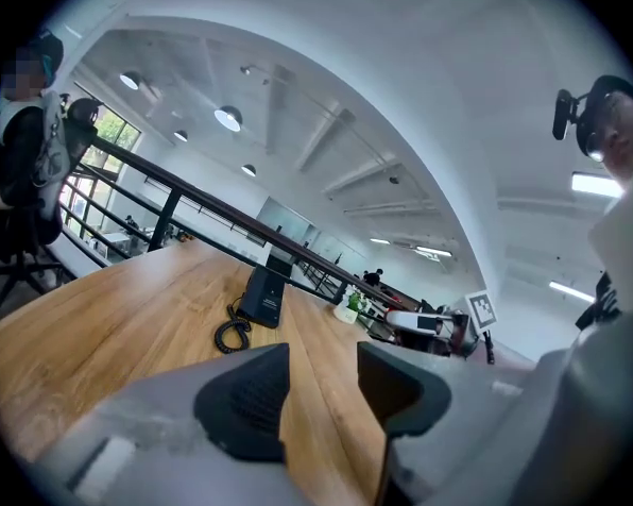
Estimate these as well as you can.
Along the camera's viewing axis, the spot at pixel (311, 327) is 550mm out.
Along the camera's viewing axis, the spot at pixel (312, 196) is 5771mm out.
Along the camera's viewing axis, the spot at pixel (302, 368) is 321mm out.
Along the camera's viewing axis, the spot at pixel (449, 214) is 1419mm out.
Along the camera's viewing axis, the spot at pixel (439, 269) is 4236mm out.
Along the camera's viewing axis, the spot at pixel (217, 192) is 4904mm out.
